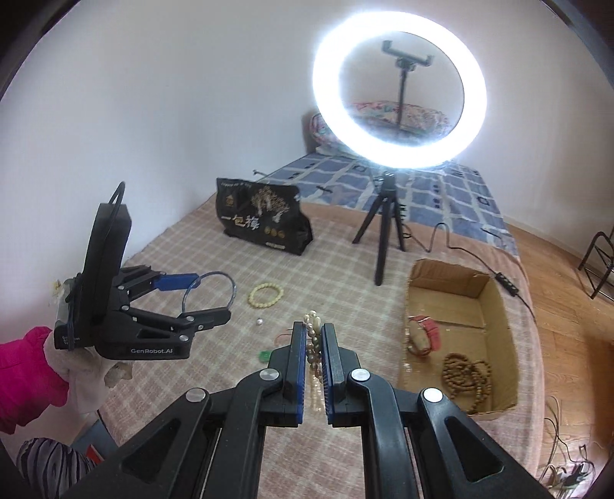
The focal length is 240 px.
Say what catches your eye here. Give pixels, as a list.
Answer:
- pearl strand [313, 326]

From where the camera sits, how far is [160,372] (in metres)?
0.296

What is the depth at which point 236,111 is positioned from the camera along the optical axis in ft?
2.273

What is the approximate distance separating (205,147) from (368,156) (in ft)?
1.868

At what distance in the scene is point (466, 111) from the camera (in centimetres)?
22.7

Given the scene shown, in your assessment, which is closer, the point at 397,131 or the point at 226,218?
the point at 397,131

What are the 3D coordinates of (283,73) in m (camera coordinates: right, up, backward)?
(-0.115, 0.872, -0.802)

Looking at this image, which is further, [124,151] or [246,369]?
[124,151]

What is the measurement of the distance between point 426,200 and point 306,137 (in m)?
0.776

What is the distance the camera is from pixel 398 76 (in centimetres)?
105.7

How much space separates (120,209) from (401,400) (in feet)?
0.636

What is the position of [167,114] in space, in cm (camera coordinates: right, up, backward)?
(-39.6, 42.4, -47.0)

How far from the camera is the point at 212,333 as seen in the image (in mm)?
358

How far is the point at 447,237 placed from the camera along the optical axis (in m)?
0.543

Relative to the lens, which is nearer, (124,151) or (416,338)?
(416,338)

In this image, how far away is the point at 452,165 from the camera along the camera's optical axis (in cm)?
117.7

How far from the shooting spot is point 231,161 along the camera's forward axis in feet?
2.542

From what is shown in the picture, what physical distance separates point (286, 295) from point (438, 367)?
28.1 cm
